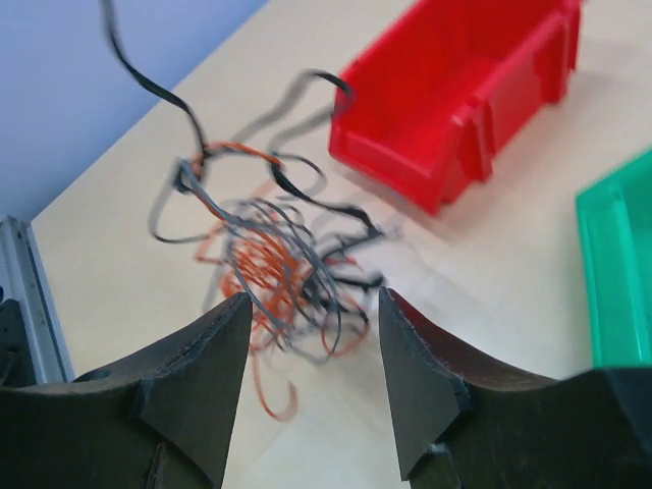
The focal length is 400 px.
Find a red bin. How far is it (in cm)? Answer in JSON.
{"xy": [449, 84], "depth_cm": 36.9}
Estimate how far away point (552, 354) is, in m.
0.232
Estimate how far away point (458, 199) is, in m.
0.309
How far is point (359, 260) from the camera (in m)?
0.318
